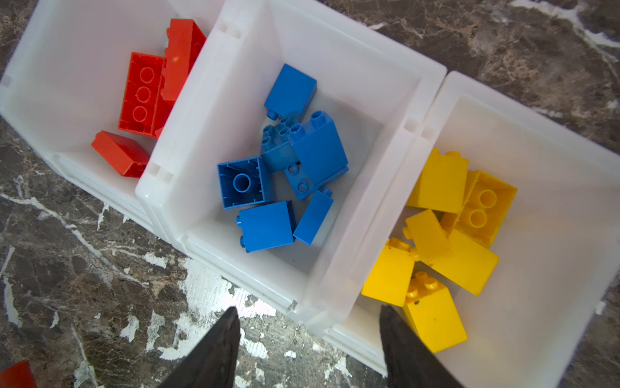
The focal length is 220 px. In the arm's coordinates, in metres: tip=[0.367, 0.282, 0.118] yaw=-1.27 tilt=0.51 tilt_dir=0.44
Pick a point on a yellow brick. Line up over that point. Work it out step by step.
Yellow brick: at (433, 319)
Going straight down, the gripper lands at: (310, 292)
Gap right in the image ≈ 0.088 m
Gap up in the image ≈ -0.033 m
Image right, in the arm's axes = (cos(yaw), sin(yaw)) = (cos(-1.27), sin(-1.27)) = (0.296, -0.955)
Image up, in the arm's axes = (-sin(yaw), cos(yaw)) = (0.955, 0.296)
Move = gap right · image right + gap up · image up = 0.088 · (0.296, -0.955) + (-0.033) · (0.955, 0.296) = (-0.005, -0.094) m
Target = tip + move = (0.367, 0.282) + (-0.005, -0.094) = (0.362, 0.188) m
Length of the move = √((-0.005)² + (-0.094)²) = 0.094 m
Lined up to begin with (within 0.02 m)? 0.094 ≥ 0.02, so no
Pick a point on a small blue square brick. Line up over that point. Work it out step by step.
Small blue square brick: at (265, 222)
Going straight down, the gripper lands at: (310, 292)
Gap right in the image ≈ -0.037 m
Gap up in the image ≈ 0.033 m
Image right, in the arm's axes = (cos(yaw), sin(yaw)) = (cos(-1.27), sin(-1.27)) = (0.296, -0.955)
Image up, in the arm's axes = (-sin(yaw), cos(yaw)) = (0.955, 0.296)
Move = gap right · image right + gap up · image up = -0.037 · (0.296, -0.955) + 0.033 · (0.955, 0.296) = (0.021, 0.045) m
Target = tip + move = (0.367, 0.282) + (0.021, 0.045) = (0.388, 0.327) m
Length of the move = √(0.021² + 0.045²) = 0.050 m
Lined up to begin with (within 0.02 m)? 0.050 ≥ 0.02, so no
